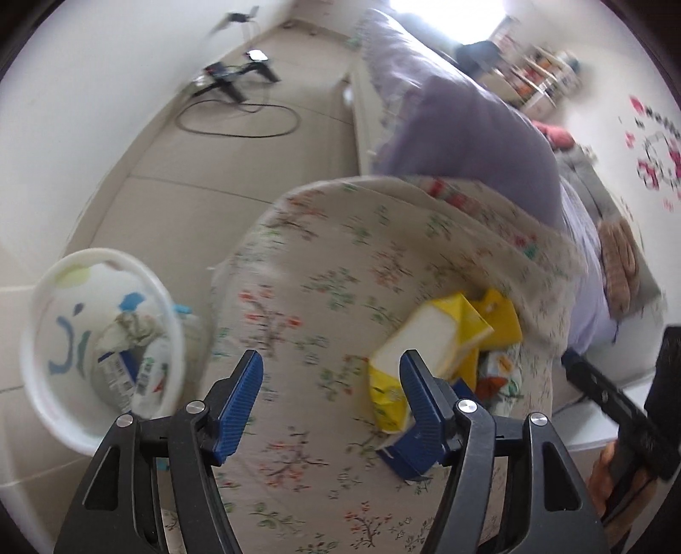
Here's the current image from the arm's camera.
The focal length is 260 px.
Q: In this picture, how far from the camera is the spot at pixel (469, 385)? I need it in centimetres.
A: about 23.9 centimetres
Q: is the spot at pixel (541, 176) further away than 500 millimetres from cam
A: no
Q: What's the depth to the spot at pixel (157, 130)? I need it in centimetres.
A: about 57.6 centimetres
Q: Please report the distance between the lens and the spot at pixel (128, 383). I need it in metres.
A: about 0.259 metres
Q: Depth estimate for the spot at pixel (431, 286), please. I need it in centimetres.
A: about 30.9 centimetres
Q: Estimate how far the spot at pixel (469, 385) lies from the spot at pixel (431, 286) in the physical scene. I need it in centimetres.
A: about 13.0 centimetres
